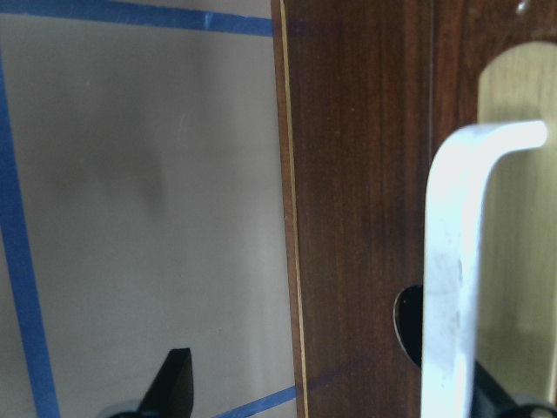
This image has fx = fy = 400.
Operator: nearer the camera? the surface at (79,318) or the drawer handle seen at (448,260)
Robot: The drawer handle seen at (448,260).
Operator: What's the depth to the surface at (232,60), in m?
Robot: 0.230 m.
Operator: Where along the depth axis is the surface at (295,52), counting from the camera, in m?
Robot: 0.221 m.
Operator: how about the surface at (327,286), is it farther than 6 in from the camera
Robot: Yes.
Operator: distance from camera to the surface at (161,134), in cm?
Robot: 21.6 cm.
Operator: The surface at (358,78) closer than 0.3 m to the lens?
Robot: Yes.
